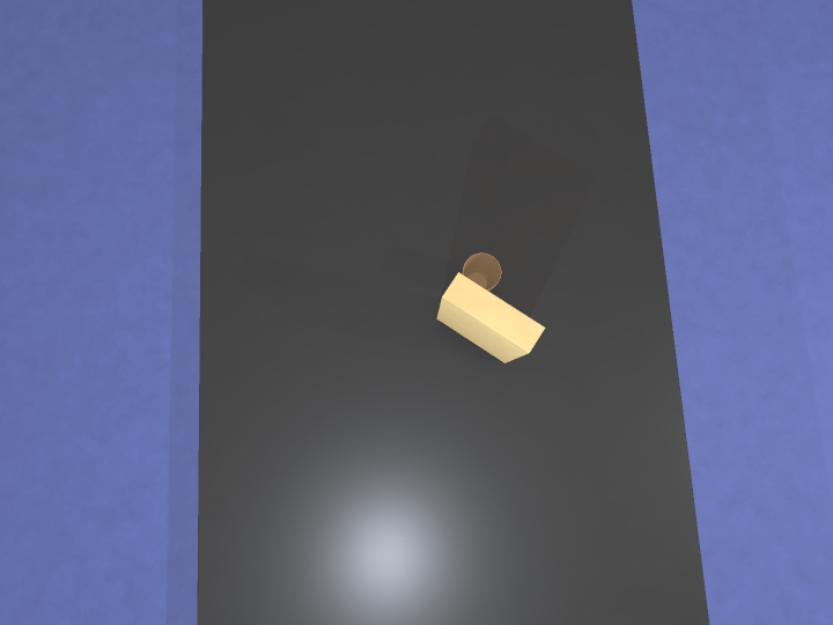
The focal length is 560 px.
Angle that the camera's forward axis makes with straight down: 9 degrees
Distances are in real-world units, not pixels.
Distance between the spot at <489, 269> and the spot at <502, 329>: 22.2cm
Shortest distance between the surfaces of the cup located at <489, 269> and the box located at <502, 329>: 2.0cm
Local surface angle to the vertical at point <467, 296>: 90 degrees
